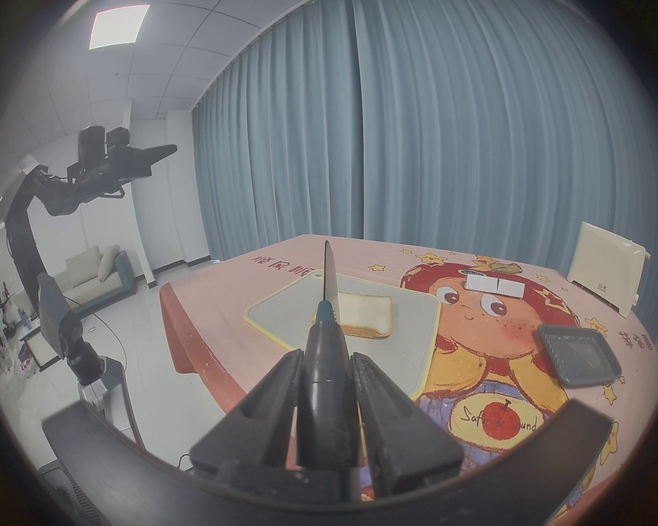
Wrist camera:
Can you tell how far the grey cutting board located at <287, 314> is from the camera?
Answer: About 248 millimetres
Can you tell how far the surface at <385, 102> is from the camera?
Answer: About 787 millimetres
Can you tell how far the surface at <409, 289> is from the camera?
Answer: About 292 millimetres
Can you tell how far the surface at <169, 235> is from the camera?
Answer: About 2536 millimetres
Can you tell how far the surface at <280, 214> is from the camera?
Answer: About 1566 millimetres
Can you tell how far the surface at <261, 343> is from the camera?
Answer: About 198 millimetres
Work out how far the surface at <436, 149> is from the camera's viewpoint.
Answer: About 737 millimetres
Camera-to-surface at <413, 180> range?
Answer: About 891 millimetres
